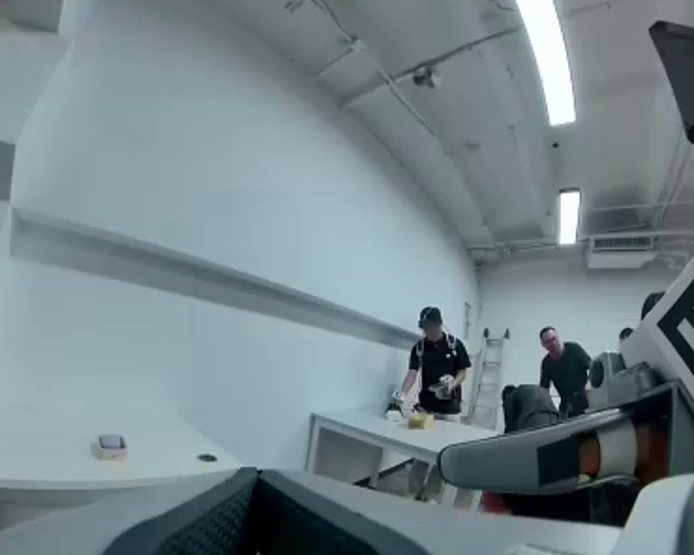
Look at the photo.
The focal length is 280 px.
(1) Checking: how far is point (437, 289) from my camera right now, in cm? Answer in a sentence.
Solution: Point (437, 289) sits about 334.6 centimetres away.
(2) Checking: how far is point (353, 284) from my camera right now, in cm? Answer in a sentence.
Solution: Point (353, 284) sits about 193.0 centimetres away.
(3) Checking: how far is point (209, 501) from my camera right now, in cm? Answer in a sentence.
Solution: Point (209, 501) sits about 6.0 centimetres away.
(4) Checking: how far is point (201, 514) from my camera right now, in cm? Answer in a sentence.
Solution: Point (201, 514) sits about 5.2 centimetres away.
